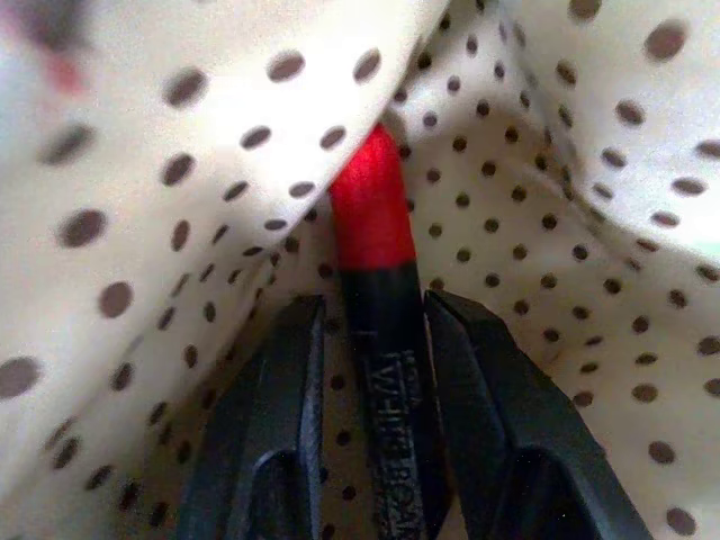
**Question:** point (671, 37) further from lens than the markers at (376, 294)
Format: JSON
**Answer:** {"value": false}

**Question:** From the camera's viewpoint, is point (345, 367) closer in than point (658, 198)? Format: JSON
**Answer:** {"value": false}

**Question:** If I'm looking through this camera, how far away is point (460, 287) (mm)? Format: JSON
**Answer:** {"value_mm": 114}

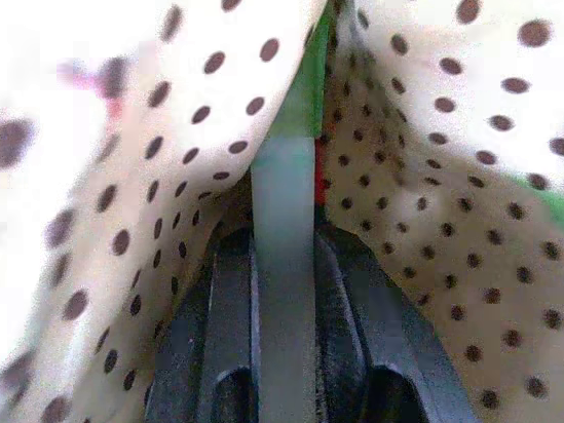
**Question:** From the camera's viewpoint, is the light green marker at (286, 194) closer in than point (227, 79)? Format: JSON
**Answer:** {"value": false}

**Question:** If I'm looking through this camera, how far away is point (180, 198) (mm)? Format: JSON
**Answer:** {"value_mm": 75}

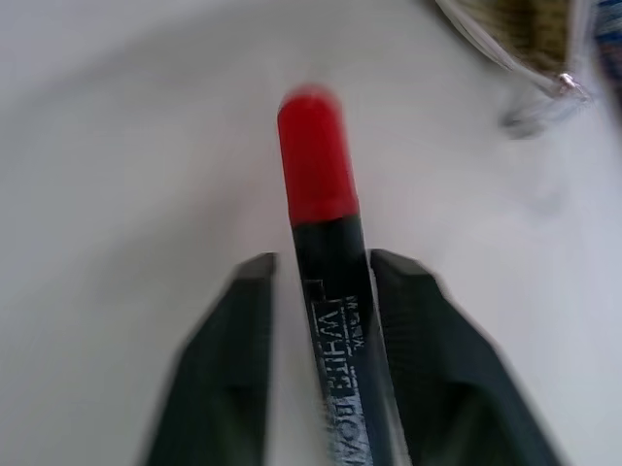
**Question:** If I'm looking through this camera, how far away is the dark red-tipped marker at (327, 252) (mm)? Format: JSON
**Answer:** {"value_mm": 90}

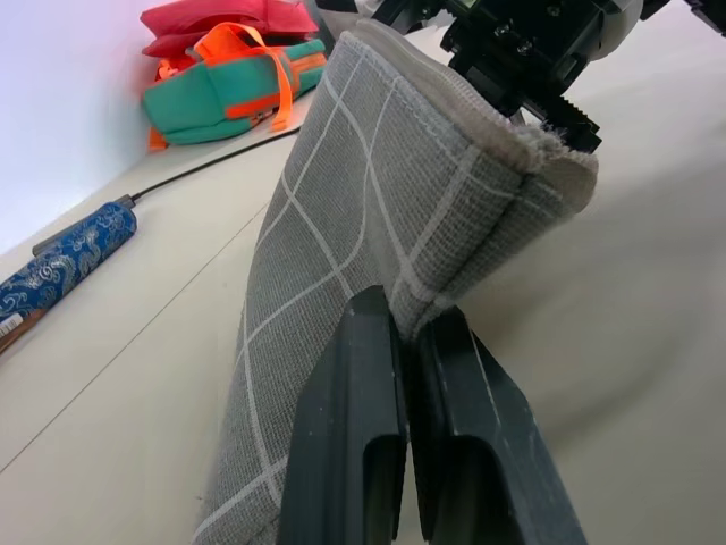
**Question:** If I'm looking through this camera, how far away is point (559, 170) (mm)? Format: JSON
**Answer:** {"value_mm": 60}

